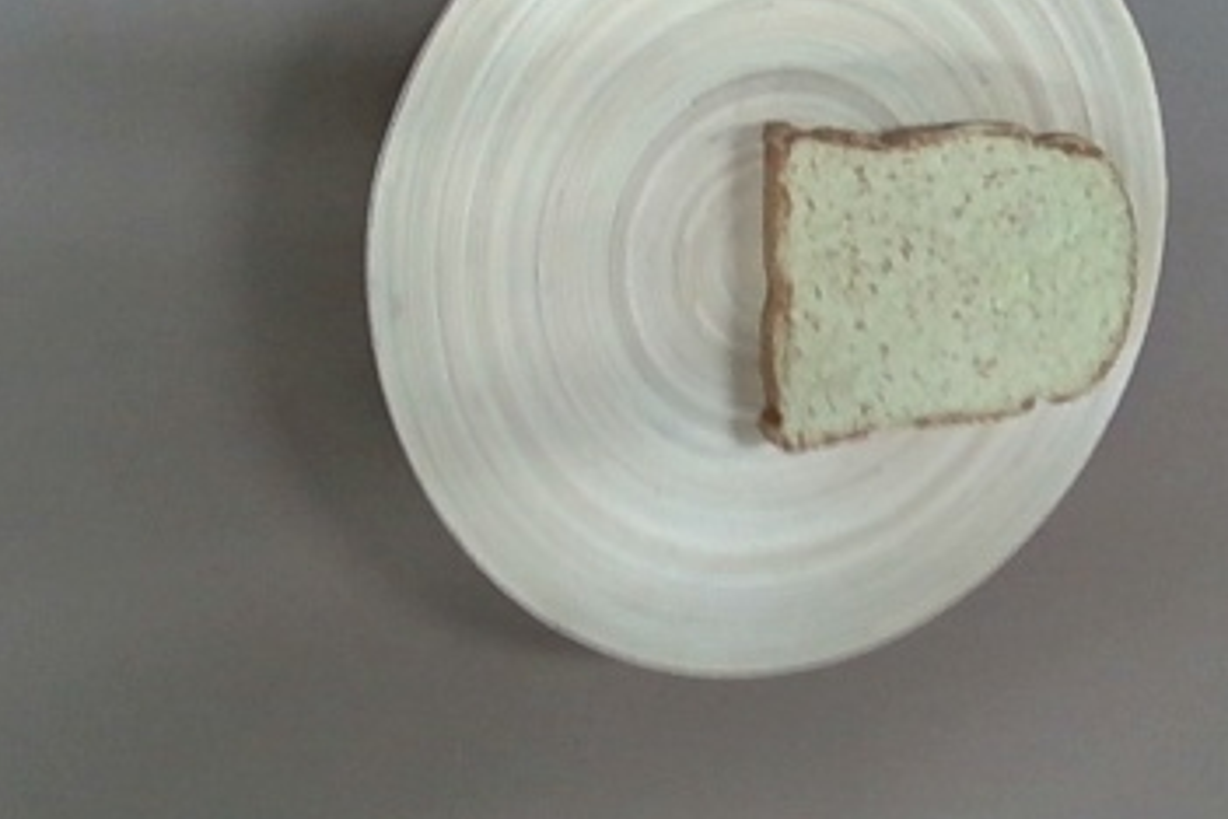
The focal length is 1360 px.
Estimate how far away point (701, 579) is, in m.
0.500
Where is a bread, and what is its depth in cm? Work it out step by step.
Pixel: (946, 264)
Edges: (948, 127), (948, 421)
Size in the image = 421 - 127 = 294 px
Real size ~ 10.9 cm
Depth = focal length * real size / size in the image = 1360 * 10.9 / 294 = 50.4 cm
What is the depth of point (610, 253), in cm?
46.6
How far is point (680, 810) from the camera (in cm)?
56.3
